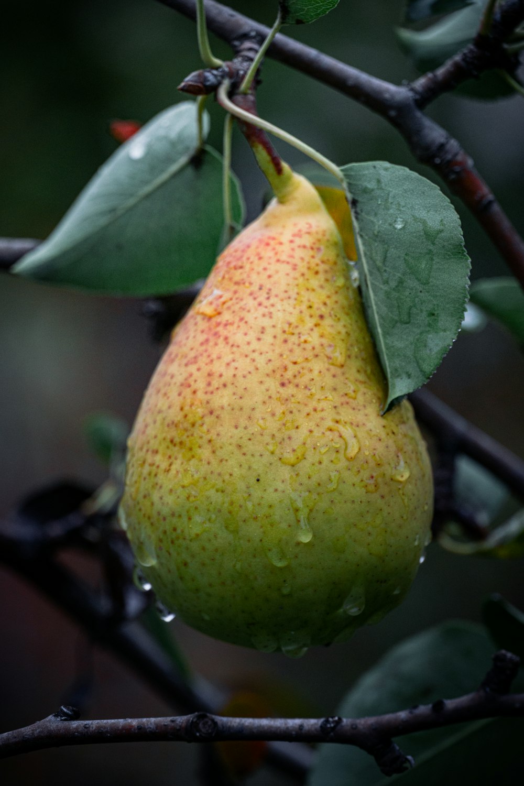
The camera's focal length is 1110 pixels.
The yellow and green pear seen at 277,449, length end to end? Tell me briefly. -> My estimate is 10.1 centimetres.
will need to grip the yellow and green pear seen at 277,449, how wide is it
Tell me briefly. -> 6.2 centimetres or so.
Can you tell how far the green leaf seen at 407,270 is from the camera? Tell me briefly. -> Around 23.0 centimetres.
